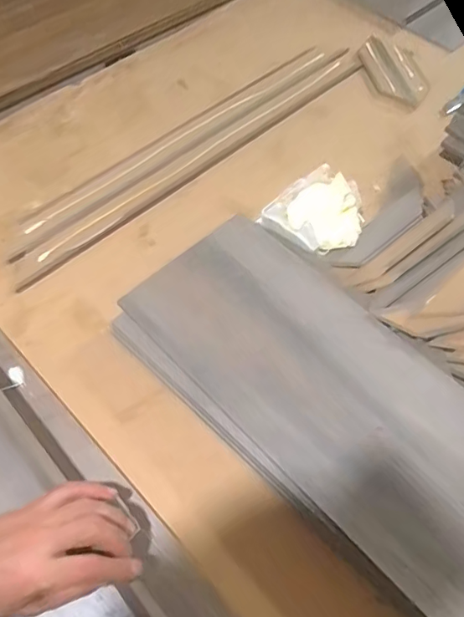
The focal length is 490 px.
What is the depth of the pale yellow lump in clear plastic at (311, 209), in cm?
63.0
